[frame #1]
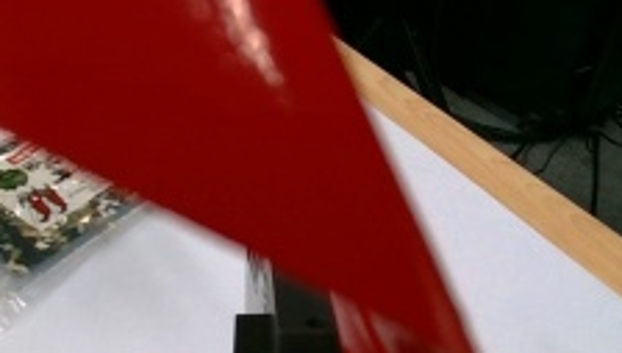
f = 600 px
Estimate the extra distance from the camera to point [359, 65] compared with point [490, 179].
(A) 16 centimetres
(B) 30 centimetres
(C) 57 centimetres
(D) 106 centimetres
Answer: A
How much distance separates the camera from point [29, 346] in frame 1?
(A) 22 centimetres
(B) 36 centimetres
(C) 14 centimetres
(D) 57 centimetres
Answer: B
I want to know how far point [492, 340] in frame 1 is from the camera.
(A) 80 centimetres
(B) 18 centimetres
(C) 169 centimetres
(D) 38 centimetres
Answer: D
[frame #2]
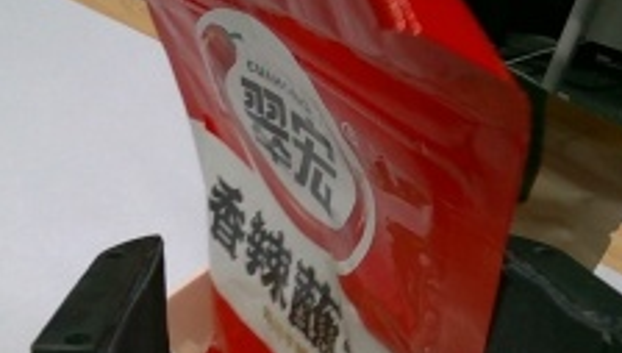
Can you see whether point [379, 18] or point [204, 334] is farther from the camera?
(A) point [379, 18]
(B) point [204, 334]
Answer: B
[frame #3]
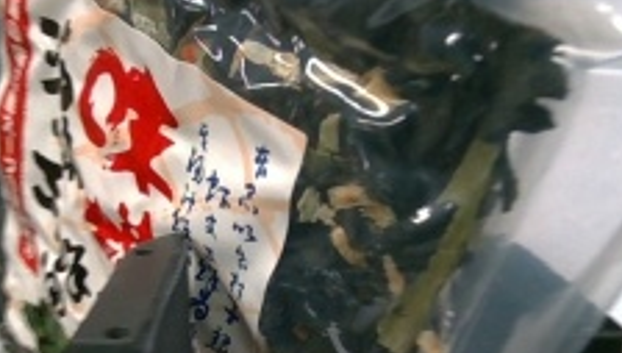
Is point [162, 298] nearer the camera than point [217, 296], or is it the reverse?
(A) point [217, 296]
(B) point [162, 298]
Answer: B
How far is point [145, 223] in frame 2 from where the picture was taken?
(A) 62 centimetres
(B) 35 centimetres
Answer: B
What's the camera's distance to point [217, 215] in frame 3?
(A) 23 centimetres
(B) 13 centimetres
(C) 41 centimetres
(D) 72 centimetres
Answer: B
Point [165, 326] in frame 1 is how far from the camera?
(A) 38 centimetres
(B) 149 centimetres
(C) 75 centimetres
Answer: A
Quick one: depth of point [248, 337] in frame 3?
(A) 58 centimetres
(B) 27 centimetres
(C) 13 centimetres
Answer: C
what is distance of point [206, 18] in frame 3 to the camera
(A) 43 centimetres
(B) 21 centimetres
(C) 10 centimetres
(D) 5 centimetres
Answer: C
